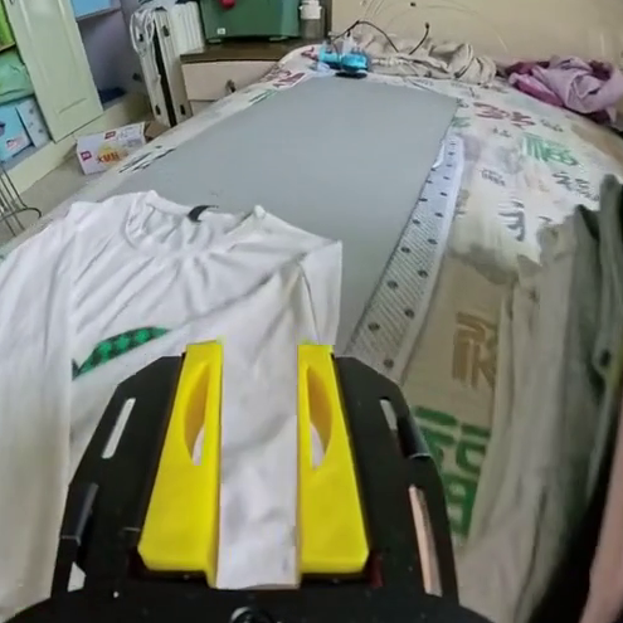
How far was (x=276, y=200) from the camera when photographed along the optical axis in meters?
0.520

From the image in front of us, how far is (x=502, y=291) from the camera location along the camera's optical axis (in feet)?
1.366

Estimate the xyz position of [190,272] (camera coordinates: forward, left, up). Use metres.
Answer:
(0.405, 0.142, 0.048)

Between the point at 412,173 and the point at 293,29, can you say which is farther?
the point at 293,29

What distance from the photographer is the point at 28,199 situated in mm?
1635

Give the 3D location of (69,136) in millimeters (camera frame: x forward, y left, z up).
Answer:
(1892, 1564, 1240)

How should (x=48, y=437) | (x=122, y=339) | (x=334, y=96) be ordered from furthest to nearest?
(x=334, y=96) > (x=122, y=339) > (x=48, y=437)

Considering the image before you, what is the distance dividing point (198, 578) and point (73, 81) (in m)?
2.752

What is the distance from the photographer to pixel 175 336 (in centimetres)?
32.4

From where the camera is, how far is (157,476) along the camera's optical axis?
65 millimetres

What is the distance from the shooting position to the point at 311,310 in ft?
1.129

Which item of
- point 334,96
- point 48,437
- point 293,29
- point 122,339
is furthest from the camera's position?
point 293,29

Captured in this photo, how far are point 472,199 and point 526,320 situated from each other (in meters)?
0.291

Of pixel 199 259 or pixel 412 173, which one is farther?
pixel 412 173

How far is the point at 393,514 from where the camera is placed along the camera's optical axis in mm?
65

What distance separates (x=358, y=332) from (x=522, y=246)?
31.9cm

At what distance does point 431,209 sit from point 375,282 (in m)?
0.200

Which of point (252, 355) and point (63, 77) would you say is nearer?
point (252, 355)

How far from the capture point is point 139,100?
7.643 ft

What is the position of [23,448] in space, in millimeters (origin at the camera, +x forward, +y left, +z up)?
(237, 260, -121)

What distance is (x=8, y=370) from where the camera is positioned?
29.6 cm

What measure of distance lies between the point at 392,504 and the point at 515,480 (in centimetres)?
23.3

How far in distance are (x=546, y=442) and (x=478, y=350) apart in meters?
0.134
